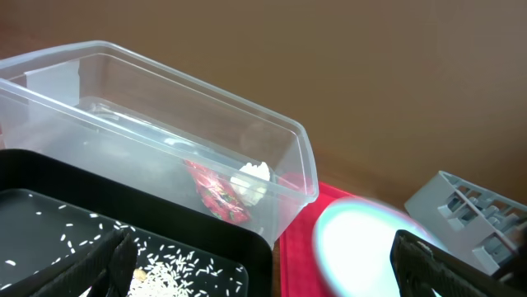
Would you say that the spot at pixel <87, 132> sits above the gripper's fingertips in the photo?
yes
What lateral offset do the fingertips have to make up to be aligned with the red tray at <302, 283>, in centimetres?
right 4.3
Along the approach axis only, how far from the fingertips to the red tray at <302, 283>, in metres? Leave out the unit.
0.132
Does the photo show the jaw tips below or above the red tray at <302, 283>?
above
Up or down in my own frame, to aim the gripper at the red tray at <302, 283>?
down
